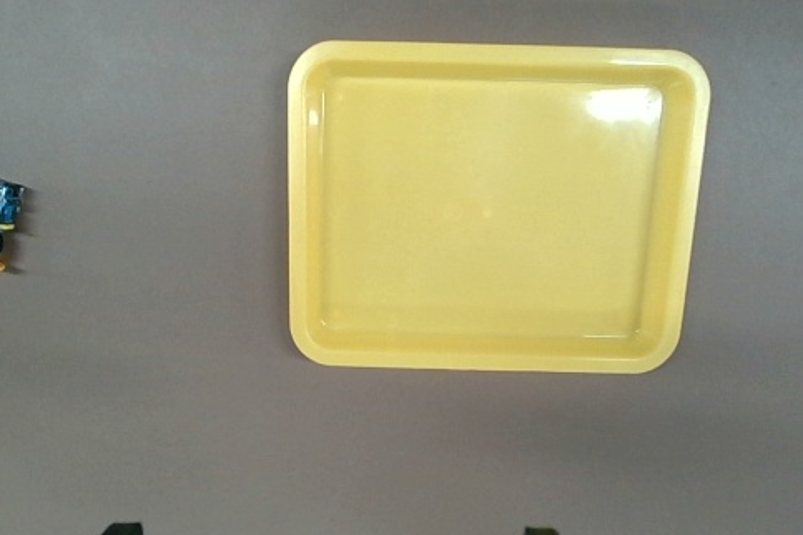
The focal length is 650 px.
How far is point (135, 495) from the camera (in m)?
0.617
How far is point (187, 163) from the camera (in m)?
0.549
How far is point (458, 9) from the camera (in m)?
0.520
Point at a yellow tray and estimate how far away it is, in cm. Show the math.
Position in the image: (496, 196)
Endpoints: (290, 201), (693, 212)
Span in the image = sqrt((693 - 290)^2 + (212 - 201)^2) = 403 px
True span: about 33.4 cm
Depth = focal length * true span / span in the image = 650 * 33.4 / 403 = 53.9 cm
